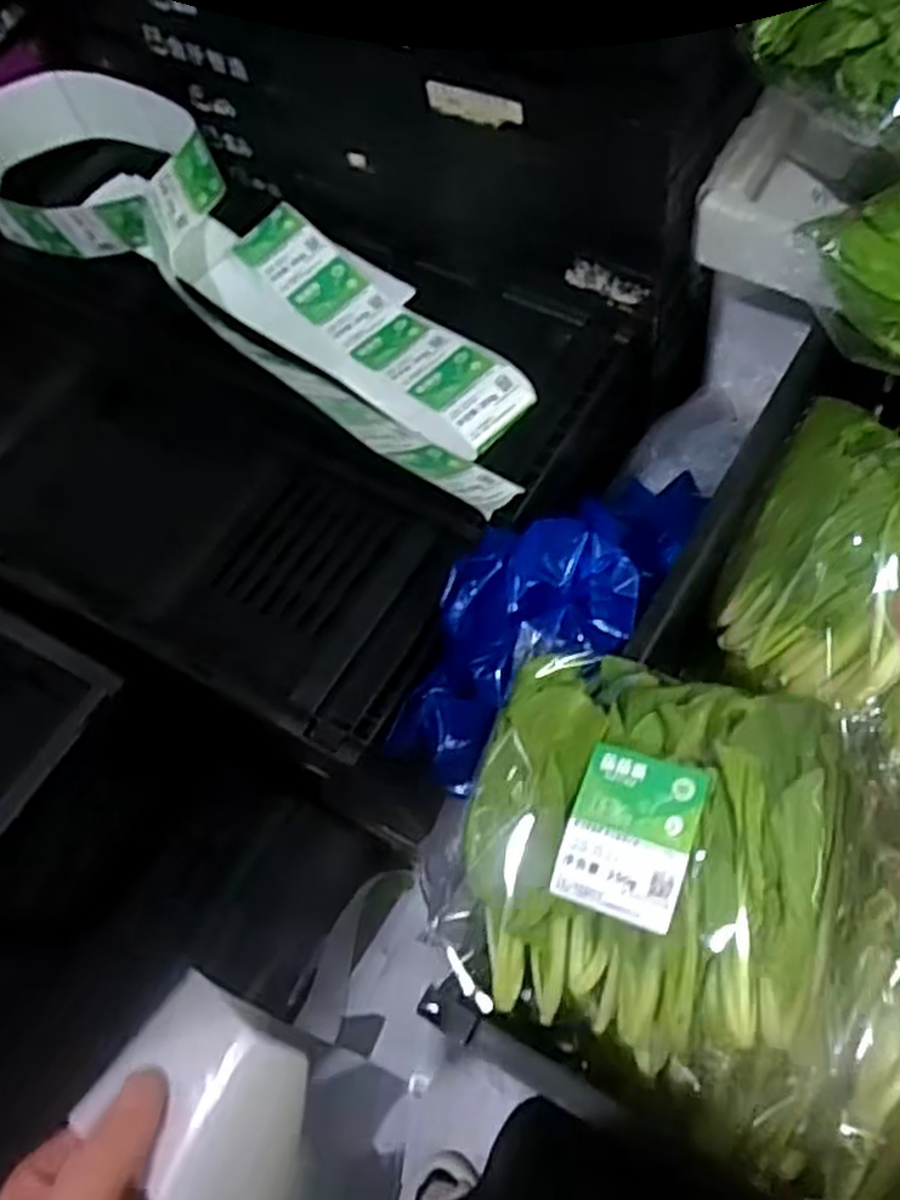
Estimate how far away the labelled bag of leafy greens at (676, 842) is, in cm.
43.5
